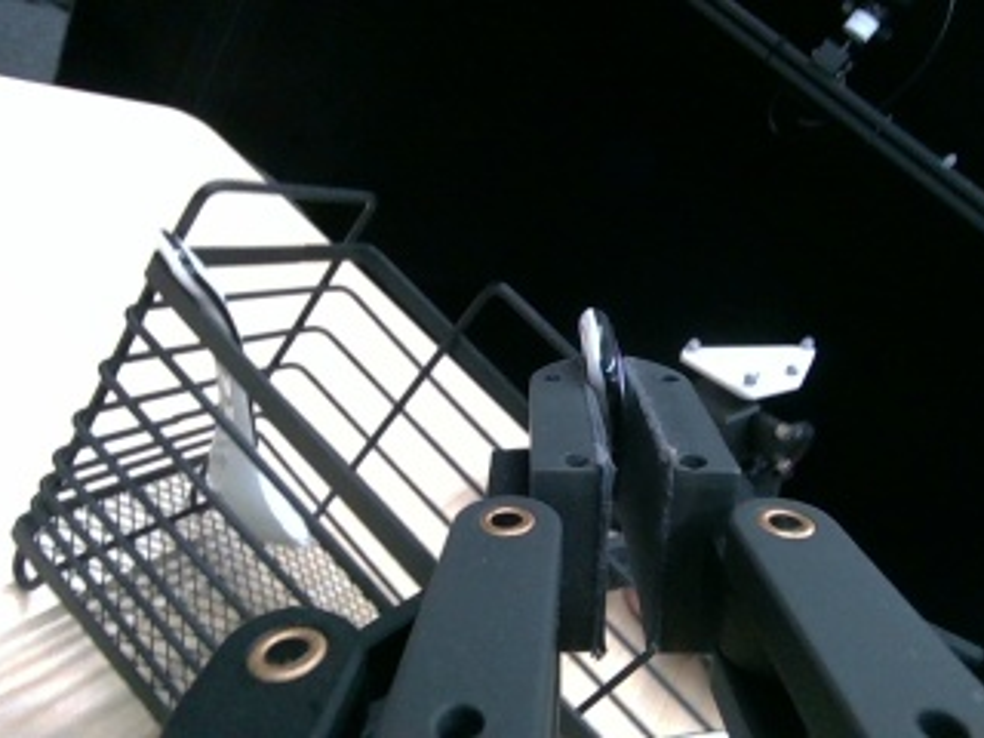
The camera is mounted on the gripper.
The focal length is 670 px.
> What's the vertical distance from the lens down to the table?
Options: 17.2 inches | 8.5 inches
8.5 inches
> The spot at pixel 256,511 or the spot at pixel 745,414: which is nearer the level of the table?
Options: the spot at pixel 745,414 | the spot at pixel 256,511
the spot at pixel 256,511
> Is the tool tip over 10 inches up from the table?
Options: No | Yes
No
